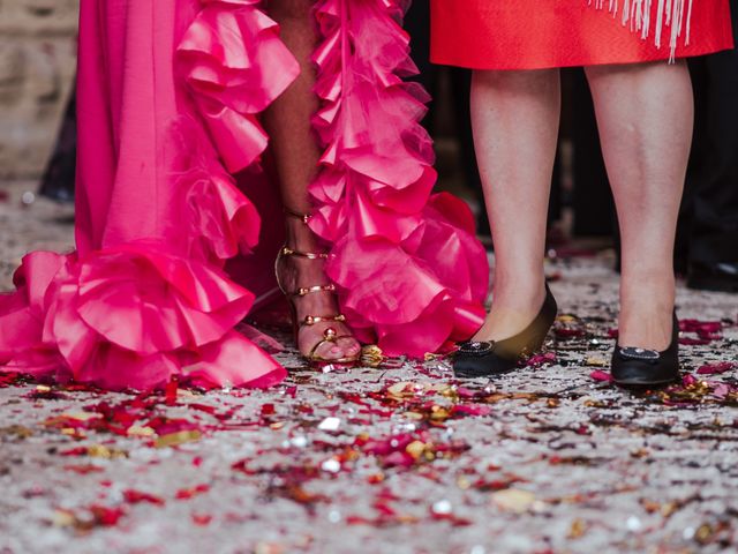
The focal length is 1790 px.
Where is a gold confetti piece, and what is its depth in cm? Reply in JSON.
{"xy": [178, 439], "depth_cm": 190.8}
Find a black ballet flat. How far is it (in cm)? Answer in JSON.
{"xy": [505, 349], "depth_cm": 219.8}
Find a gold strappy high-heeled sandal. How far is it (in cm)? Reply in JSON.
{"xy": [305, 292], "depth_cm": 232.2}
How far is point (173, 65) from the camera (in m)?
2.155
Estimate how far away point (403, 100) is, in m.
2.259
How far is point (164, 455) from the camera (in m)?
1.865
